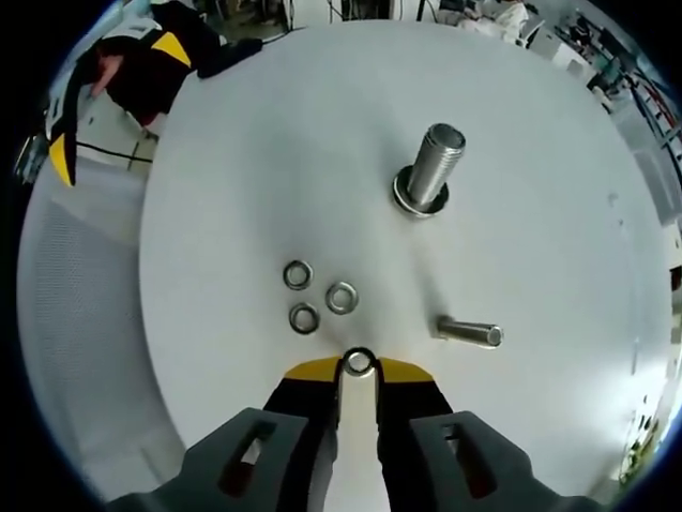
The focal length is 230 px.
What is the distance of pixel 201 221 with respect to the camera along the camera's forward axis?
15.7 cm

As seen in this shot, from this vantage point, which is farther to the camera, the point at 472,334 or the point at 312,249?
the point at 312,249

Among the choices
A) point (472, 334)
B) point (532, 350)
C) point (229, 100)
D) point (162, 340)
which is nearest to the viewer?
point (472, 334)

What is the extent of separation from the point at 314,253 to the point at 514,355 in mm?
162

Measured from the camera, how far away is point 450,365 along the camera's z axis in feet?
0.40

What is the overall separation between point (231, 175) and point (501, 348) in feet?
0.80

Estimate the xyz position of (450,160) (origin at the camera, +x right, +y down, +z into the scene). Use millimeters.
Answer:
(48, -43, 87)

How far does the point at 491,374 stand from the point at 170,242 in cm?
27.1

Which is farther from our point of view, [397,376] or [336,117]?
[336,117]

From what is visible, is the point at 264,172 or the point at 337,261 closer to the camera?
the point at 337,261

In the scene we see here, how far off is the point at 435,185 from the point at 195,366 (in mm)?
201

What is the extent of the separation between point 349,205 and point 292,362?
0.357ft

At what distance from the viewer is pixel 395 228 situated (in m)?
0.14

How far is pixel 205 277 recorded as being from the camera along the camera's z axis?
146mm

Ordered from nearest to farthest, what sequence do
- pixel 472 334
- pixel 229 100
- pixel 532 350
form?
1. pixel 472 334
2. pixel 532 350
3. pixel 229 100

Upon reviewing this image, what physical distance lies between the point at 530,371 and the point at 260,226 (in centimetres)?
23.2

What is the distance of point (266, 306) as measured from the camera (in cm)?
13.8

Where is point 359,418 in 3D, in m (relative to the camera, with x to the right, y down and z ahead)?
(0.011, 0.103, 0.118)

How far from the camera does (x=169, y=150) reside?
0.608ft

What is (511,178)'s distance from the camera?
0.488 feet

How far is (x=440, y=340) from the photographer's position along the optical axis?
0.413 feet

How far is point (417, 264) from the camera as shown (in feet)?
0.45

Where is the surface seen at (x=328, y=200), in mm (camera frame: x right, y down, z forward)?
(-9, -38, 152)
